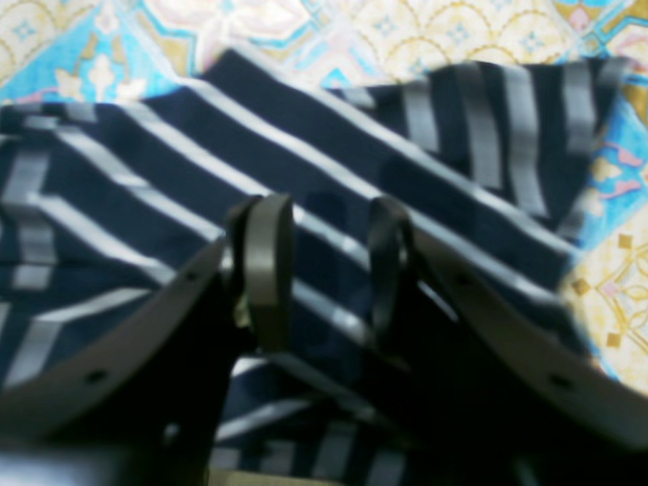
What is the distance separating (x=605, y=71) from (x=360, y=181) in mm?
145

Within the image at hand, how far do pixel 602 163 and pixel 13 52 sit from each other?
0.31 meters

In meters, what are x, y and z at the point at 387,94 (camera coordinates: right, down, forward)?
(0.032, -0.075, 0.187)

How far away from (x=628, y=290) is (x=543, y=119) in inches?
4.00

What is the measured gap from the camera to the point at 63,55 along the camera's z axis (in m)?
0.19

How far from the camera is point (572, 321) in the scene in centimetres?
19.3

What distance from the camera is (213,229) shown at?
0.17 meters

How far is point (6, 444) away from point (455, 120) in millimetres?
197

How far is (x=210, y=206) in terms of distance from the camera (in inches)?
6.69

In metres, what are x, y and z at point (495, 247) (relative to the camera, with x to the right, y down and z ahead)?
(0.088, 0.002, 0.190)

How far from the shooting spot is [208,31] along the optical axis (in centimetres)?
19.0

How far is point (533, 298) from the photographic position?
0.19 m

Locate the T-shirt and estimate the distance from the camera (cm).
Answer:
[95, 202], 16.9 cm

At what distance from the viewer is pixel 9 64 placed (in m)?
0.19

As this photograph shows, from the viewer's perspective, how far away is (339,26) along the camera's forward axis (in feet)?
0.63
